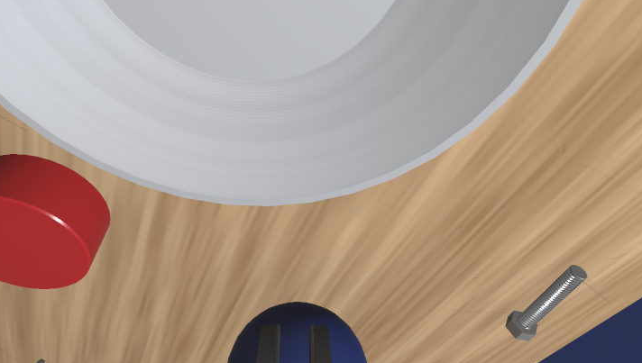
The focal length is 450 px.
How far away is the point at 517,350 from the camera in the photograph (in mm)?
264

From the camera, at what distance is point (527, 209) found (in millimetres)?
187

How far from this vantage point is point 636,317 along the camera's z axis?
1.974 ft

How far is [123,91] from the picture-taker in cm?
13.5

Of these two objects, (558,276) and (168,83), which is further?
(558,276)

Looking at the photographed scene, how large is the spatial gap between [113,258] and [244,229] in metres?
0.068

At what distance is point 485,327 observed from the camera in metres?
0.248

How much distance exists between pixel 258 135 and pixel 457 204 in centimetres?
8.8

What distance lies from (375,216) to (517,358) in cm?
15.1

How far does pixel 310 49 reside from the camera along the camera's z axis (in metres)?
0.135

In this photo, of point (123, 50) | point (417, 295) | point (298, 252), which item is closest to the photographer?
point (123, 50)

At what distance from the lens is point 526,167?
0.172 meters

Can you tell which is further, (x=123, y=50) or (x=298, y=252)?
(x=298, y=252)

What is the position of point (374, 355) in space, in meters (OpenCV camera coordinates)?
(0.031, 0.103, 0.269)

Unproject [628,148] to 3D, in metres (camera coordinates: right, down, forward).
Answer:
(0.110, -0.012, 0.167)

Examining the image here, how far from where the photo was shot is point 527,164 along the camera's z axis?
6.75 inches

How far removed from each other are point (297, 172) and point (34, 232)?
0.100 metres
